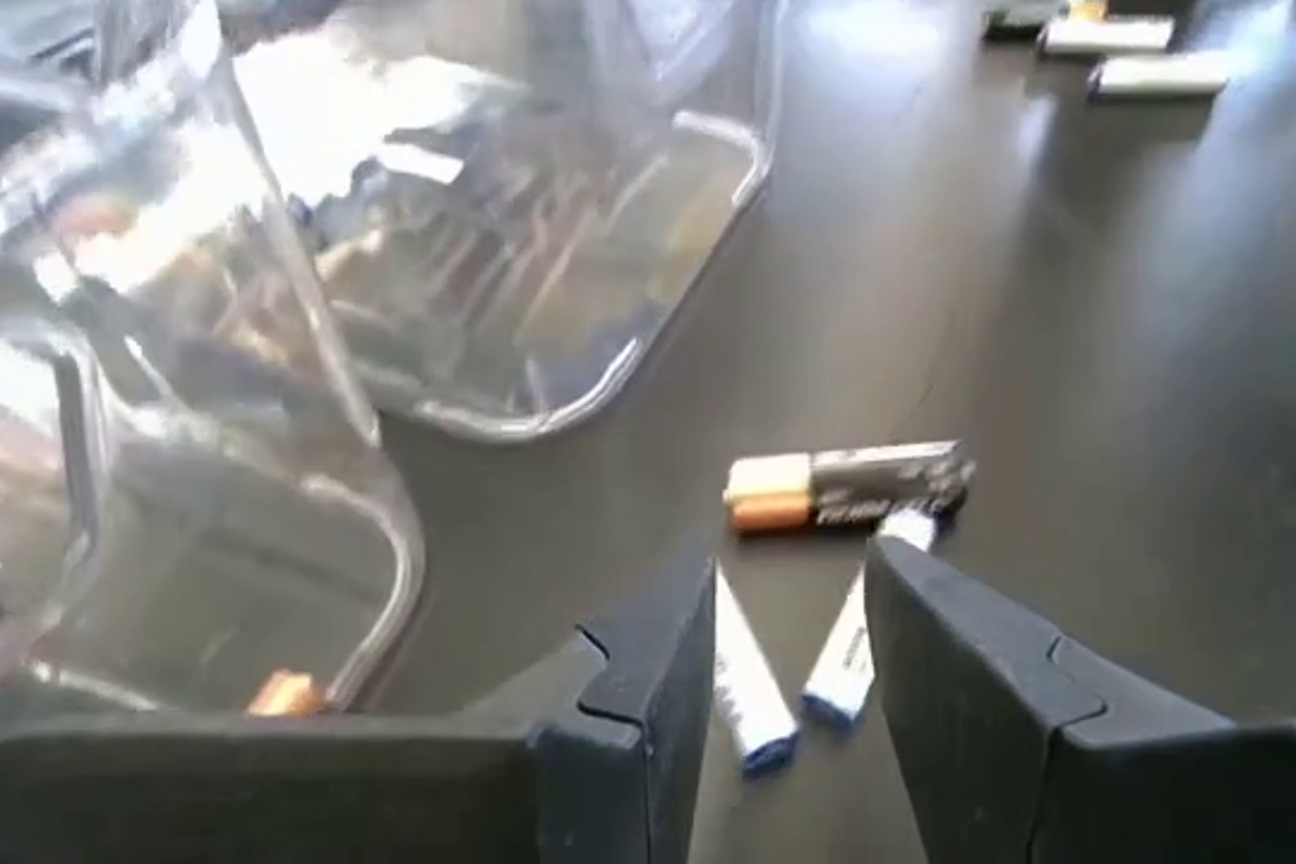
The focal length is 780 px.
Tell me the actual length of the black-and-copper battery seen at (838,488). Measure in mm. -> 52 millimeters, roughly.
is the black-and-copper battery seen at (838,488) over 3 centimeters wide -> No
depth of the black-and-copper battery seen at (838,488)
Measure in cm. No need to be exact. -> I'd estimate 16 centimeters.
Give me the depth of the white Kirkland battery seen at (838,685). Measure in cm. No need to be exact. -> Close to 14 centimeters.
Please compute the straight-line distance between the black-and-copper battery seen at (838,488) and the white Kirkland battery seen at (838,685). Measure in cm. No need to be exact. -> Looks like 4 centimeters.
